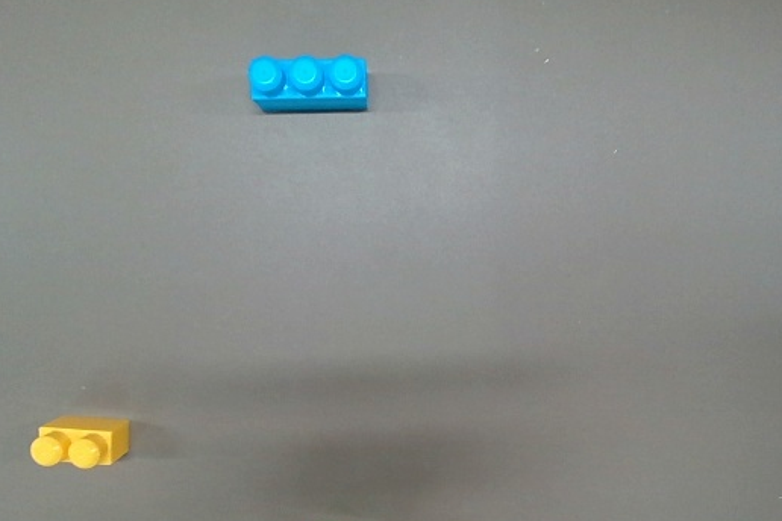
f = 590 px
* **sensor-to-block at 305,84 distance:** 46.1 centimetres
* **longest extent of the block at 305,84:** 9.1 centimetres
